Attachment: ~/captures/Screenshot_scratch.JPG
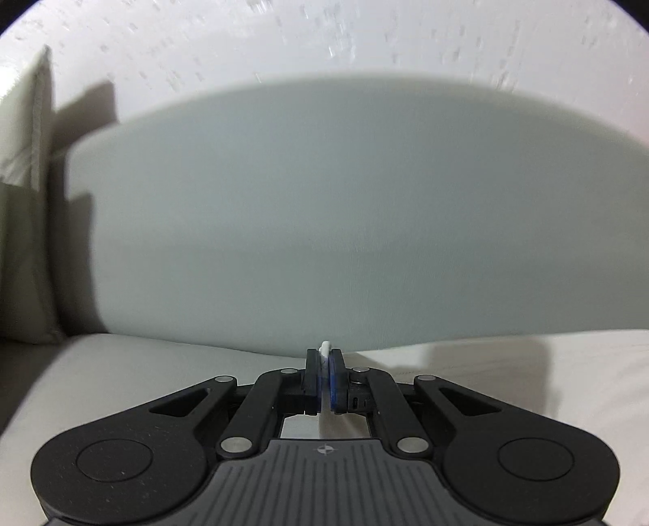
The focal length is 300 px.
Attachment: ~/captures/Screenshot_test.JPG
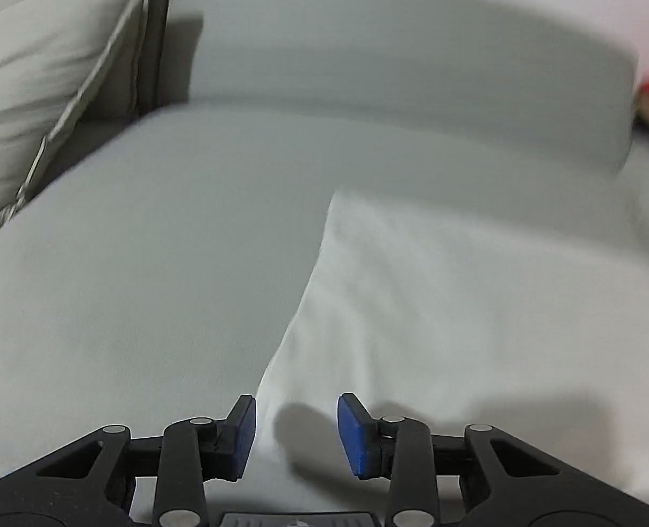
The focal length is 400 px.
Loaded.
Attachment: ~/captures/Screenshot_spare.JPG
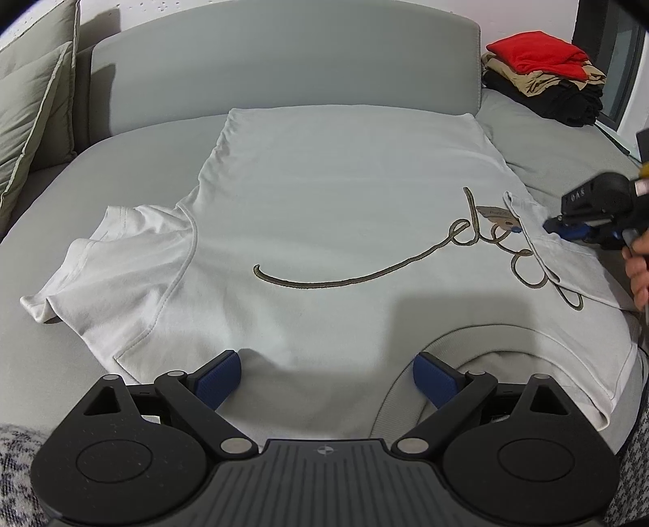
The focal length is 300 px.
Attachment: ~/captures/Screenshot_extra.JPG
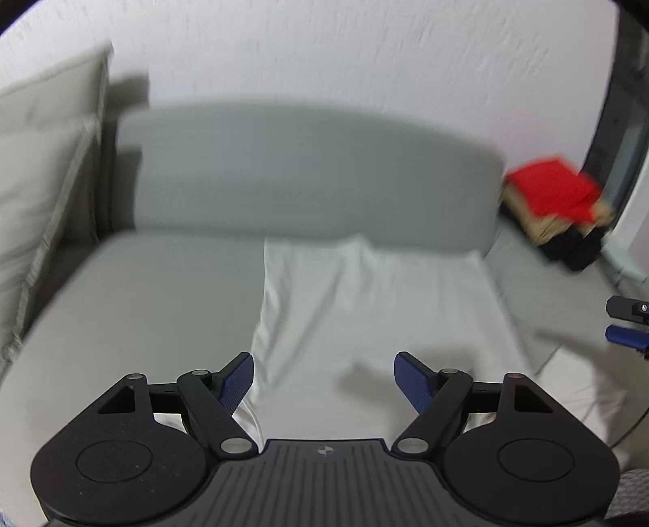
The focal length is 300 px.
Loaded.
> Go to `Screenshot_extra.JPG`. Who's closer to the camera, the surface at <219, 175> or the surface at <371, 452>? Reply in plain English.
The closer one is the surface at <371, 452>.
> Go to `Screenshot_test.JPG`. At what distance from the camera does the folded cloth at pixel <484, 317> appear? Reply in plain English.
It's 26.6 cm away.
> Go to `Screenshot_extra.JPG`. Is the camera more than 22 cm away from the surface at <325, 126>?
yes
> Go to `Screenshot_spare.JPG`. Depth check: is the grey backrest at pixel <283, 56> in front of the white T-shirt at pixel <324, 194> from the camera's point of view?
no
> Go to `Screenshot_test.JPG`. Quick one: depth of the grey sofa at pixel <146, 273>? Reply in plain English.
The camera is 29.5 cm from the grey sofa at pixel <146, 273>.
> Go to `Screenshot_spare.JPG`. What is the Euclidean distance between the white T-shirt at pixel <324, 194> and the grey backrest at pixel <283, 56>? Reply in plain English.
Looks like 35.6 cm.
